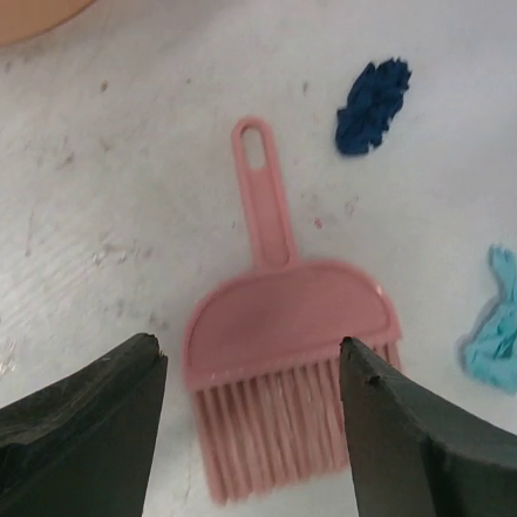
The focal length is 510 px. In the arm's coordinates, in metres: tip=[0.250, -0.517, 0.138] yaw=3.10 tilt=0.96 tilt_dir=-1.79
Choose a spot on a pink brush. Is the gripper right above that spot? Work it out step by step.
Pink brush: pixel (287, 317)
Going straight down, the gripper lands at: (204, 331)
Error right in the image ≈ 0.045 m
Error up in the image ≈ 0.008 m
Image right, in the arm's axes = (cos(yaw), sin(yaw)) = (cos(3.10), sin(3.10)) = (-0.999, 0.042)
Image up, in the arm's axes = (-sin(yaw), cos(yaw)) = (-0.042, -0.999)
Move = error right × image right + error up × image up = 0.045 × (-0.999, 0.042) + 0.008 × (-0.042, -0.999) = (-0.045, -0.006) m
New position = tip + move = (0.250, -0.517) + (-0.045, -0.006) = (0.205, -0.523) m
Length of the move = √((-0.045)² + (-0.006)²) = 0.045 m
Lined up (within 0.02 m)? 0.045 ≥ 0.02, so no
